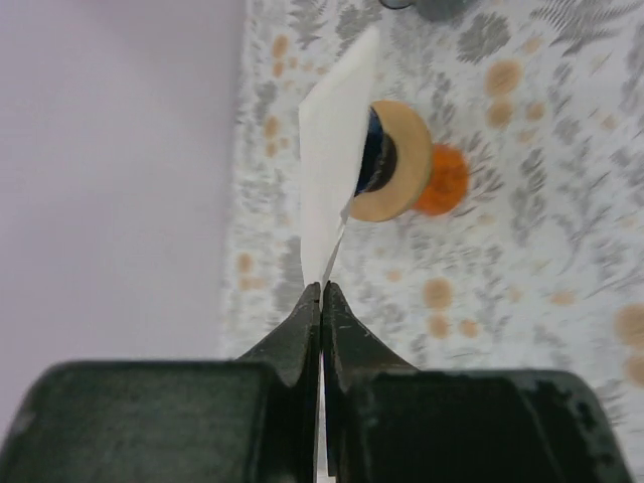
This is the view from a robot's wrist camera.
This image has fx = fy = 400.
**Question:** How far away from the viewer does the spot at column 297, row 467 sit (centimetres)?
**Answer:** The camera is separated from the spot at column 297, row 467 by 6.2 centimeters.

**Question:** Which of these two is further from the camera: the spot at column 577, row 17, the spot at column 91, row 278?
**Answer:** For the spot at column 577, row 17 versus the spot at column 91, row 278, the deeper object is the spot at column 91, row 278.

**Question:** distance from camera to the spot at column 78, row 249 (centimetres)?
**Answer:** Measured from the camera, the spot at column 78, row 249 is 61.8 centimeters away.

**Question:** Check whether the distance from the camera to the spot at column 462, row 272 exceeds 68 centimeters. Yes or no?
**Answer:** No

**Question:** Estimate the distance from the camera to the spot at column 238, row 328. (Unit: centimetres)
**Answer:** Looking through the camera, the spot at column 238, row 328 is about 77.2 centimeters away.

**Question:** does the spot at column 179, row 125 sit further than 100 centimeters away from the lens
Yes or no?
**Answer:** No

